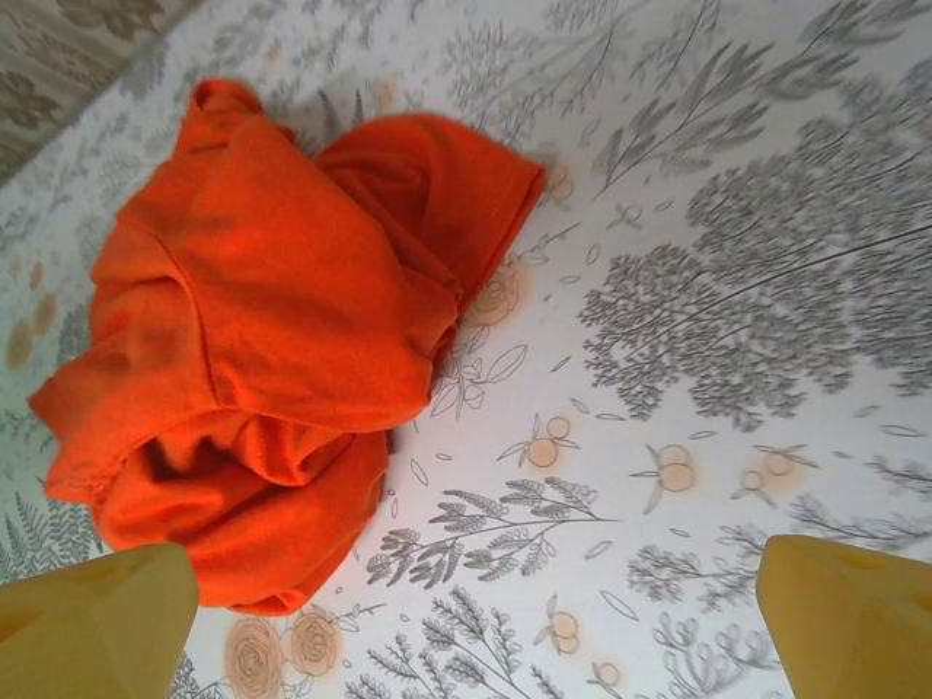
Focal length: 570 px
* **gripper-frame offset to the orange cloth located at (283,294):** Left: 0.066 m, then up: 0.004 m, then forward: 0.120 m.
